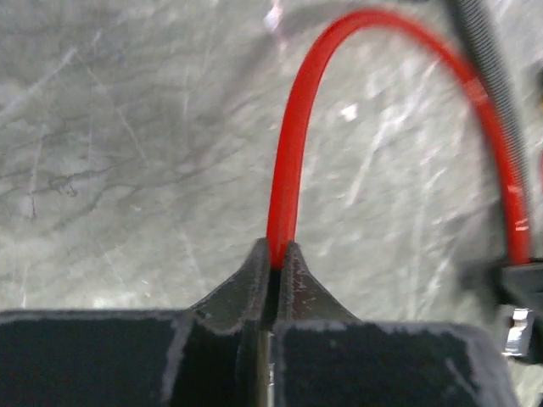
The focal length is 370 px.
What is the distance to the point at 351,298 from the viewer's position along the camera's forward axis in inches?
11.47

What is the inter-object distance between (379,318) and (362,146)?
0.485 feet

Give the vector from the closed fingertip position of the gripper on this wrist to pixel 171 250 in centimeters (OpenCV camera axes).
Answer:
(-6.4, 1.0, 7.6)

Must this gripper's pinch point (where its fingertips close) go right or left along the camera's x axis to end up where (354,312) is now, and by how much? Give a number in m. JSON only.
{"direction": "right", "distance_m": 0.063}

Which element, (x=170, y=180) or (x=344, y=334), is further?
(x=170, y=180)

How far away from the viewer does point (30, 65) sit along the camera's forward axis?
7.29 inches

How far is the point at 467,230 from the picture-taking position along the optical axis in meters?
0.34

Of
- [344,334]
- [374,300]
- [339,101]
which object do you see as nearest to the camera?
[344,334]

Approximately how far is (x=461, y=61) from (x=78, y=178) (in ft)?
1.01

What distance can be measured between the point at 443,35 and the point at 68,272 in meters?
0.32

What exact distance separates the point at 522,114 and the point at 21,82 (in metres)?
0.42

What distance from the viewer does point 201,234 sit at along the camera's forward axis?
0.23 m

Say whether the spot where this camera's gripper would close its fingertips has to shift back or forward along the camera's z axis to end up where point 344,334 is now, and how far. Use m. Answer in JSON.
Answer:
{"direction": "back", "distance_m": 0.117}

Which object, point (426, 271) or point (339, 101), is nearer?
point (339, 101)

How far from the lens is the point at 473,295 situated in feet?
1.19

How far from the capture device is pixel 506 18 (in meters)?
0.33

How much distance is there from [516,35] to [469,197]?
165 millimetres

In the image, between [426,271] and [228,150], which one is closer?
[228,150]

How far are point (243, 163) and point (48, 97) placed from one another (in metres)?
0.11

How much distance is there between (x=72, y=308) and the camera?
0.679 feet

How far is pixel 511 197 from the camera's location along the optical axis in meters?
0.35

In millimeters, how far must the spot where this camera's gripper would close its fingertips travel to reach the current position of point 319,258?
129

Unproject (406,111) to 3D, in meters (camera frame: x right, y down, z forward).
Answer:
(0.110, -0.075, 0.291)

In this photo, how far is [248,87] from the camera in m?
0.23

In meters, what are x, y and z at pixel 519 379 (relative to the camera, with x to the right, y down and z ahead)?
(0.306, 0.217, 0.425)

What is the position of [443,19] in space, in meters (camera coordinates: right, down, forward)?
(0.143, -0.154, 0.294)

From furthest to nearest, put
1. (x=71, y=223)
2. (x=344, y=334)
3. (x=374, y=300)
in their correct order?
(x=374, y=300) > (x=71, y=223) > (x=344, y=334)
